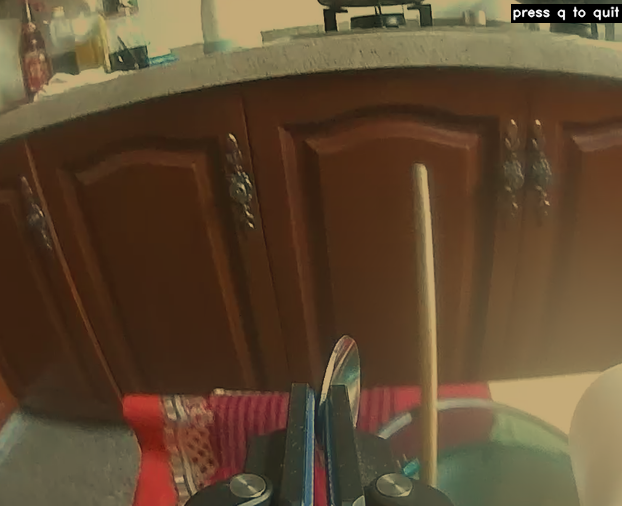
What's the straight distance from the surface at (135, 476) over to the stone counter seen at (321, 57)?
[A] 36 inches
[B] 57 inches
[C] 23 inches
[A] 36 inches
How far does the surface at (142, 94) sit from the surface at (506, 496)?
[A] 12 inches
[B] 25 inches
[B] 25 inches
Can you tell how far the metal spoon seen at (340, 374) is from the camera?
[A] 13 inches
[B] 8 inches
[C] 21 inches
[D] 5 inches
[D] 5 inches
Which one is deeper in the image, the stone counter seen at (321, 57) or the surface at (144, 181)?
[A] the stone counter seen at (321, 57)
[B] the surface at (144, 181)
[B] the surface at (144, 181)
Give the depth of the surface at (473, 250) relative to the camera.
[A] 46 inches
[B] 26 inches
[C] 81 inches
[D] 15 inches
[B] 26 inches
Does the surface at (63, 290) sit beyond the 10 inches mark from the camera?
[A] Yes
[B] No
[A] Yes
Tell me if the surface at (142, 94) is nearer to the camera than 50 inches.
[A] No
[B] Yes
[B] Yes
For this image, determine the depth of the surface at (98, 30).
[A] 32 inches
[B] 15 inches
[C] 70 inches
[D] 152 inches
[A] 32 inches
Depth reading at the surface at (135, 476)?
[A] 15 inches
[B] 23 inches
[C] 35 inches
[C] 35 inches
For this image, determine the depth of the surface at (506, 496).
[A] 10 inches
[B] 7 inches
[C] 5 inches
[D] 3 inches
[B] 7 inches
